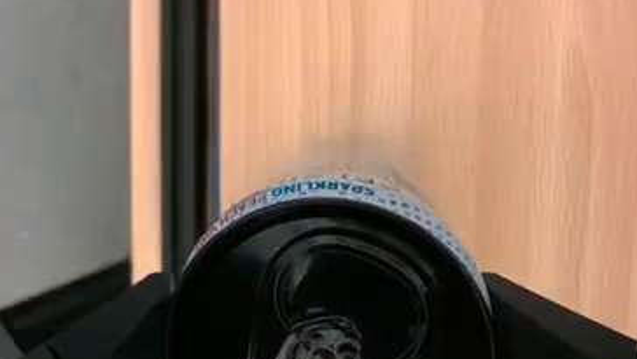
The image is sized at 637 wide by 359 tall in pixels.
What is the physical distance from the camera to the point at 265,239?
88 mm

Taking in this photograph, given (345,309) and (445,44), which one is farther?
(445,44)

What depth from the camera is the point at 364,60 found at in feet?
0.863

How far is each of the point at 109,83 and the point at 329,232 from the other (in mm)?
1154

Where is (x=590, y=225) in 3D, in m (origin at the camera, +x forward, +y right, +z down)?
(0.243, 0.112, 0.019)

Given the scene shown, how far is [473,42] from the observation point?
0.255m

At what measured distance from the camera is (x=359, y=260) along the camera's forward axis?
0.287ft

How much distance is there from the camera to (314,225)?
88 millimetres

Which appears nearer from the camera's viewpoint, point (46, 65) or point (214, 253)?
point (214, 253)

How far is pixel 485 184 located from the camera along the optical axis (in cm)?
25.2

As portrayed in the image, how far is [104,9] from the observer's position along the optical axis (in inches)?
44.89

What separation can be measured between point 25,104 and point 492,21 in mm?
1170

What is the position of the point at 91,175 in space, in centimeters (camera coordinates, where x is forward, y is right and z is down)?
(114.7, -47.4, -0.7)

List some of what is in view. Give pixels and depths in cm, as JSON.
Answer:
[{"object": "can", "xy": [328, 352], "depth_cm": 8.7}]

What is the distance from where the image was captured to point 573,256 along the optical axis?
0.244m

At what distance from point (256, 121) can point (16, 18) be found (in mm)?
1150

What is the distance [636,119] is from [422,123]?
0.084 metres

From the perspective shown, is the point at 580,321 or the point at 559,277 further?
the point at 559,277
